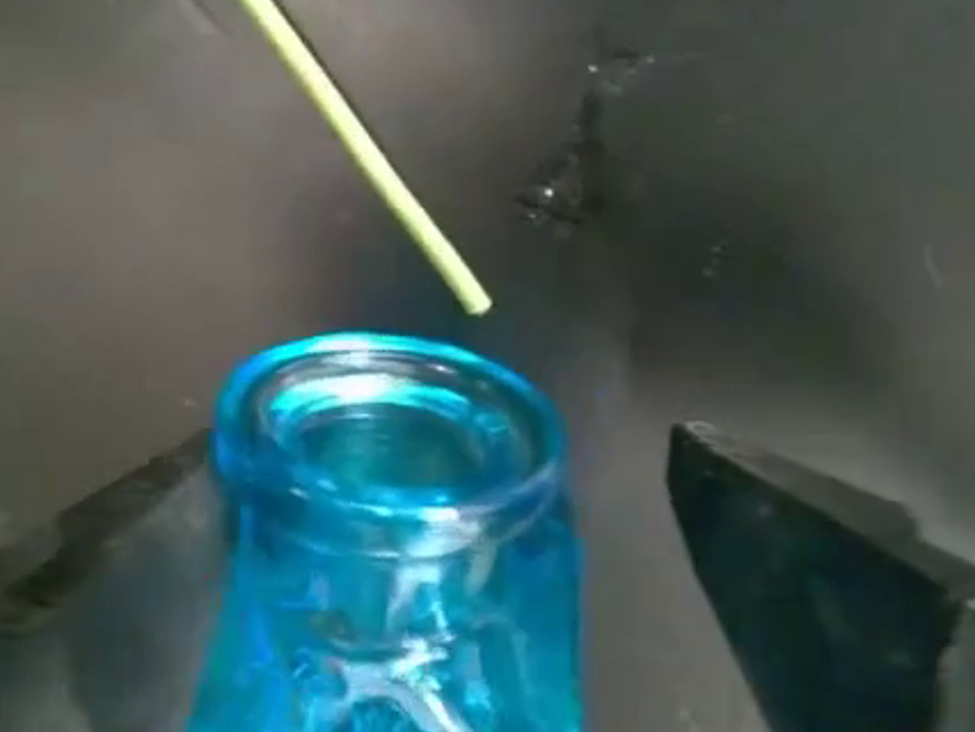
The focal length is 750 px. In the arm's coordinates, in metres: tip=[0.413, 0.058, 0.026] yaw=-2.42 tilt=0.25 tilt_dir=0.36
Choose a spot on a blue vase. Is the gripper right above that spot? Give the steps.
Blue vase: pixel (399, 632)
Where the gripper would land: (473, 456)
Gap right in the picture ≈ -0.005 m
Gap up in the picture ≈ -0.015 m
Picture right, in the arm's axes = (cos(yaw), sin(yaw)) = (cos(-2.42), sin(-2.42)) = (-0.751, -0.661)
Picture up, in the arm's axes = (-sin(yaw), cos(yaw)) = (0.661, -0.751)
Move = gap right · picture right + gap up · picture up = -0.005 · (-0.751, -0.661) + (-0.015) · (0.661, -0.751) = (-0.006, 0.015) m
Goal = tip + move = (0.413, 0.058) + (-0.006, 0.015) = (0.407, 0.073) m
Length of the move = √((-0.006)² + 0.015²) = 0.016 m
Lined up (within 0.02 m)? 0.016 < 0.02, so yes
